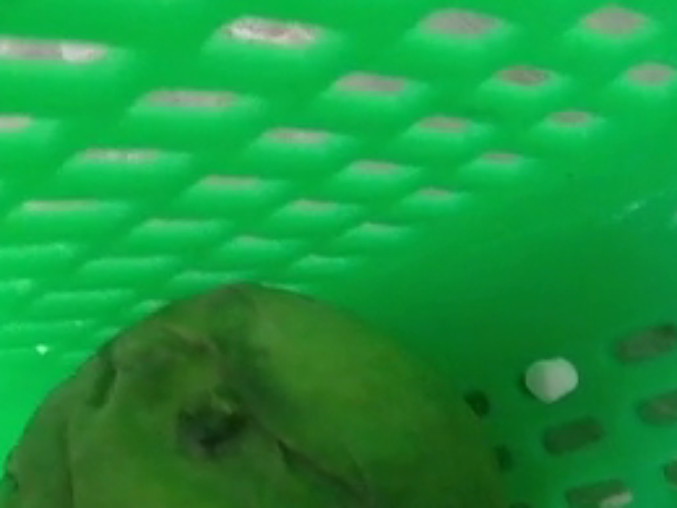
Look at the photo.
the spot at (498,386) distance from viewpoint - 4.5 in
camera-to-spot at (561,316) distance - 4.2 in
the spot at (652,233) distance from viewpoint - 4.0 in
